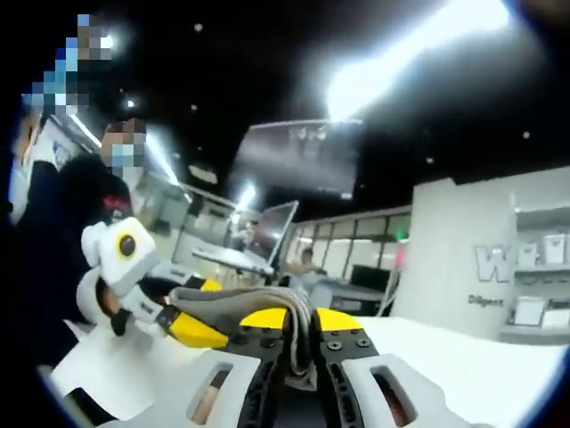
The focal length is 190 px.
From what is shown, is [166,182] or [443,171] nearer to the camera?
[443,171]

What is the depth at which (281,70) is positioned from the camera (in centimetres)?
147.2

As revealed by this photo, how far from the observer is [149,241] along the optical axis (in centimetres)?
16.1

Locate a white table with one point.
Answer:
(463, 370)

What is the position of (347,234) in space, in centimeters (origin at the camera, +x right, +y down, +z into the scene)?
(132.8, 31.2, 482.9)

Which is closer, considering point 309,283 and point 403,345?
point 403,345

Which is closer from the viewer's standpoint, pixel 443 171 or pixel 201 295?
pixel 201 295

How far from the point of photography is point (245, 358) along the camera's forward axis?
0.197ft

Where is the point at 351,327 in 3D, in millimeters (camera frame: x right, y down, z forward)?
(29, 56, 87)

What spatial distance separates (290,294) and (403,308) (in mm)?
2868

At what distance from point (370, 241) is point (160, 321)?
4.42 m

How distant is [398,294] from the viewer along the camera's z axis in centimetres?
237.1

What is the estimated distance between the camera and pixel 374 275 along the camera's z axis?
331.3 centimetres

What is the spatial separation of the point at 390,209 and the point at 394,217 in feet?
0.64

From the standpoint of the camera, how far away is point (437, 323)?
171.0cm

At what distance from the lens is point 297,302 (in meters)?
0.11

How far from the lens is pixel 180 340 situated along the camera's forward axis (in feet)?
0.35

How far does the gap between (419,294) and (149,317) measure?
2.88m
